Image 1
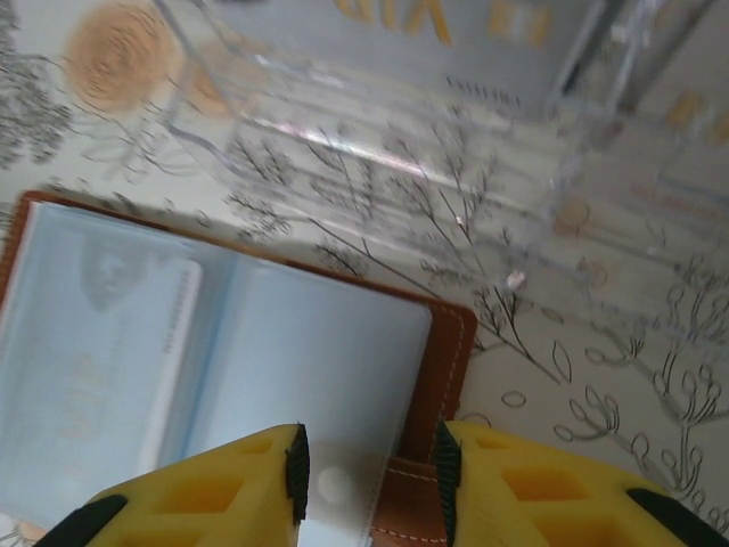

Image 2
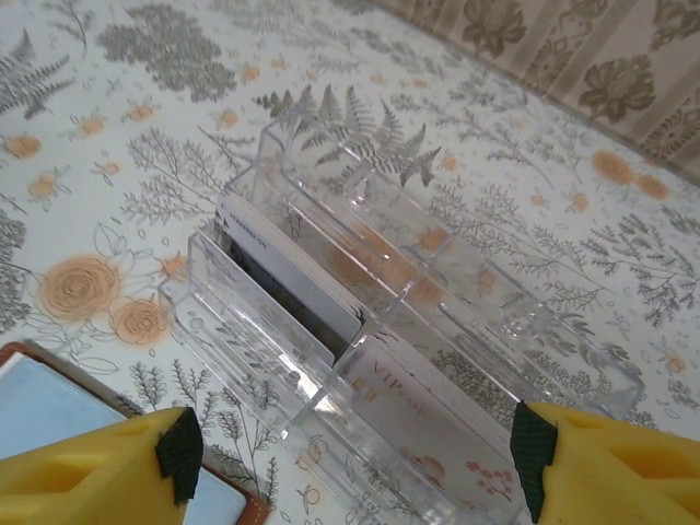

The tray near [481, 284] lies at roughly 30.1 cm from the camera.
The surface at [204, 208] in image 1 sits 14.6 cm from the camera.
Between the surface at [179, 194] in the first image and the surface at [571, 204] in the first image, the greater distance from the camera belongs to the surface at [179, 194] in the first image.
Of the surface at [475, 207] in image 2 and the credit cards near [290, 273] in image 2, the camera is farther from the surface at [475, 207] in image 2.
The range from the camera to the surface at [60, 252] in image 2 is 25.1 cm.
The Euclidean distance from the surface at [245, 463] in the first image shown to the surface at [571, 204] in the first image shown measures 10.8 cm.
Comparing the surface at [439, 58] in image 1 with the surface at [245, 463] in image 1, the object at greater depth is the surface at [439, 58] in image 1.
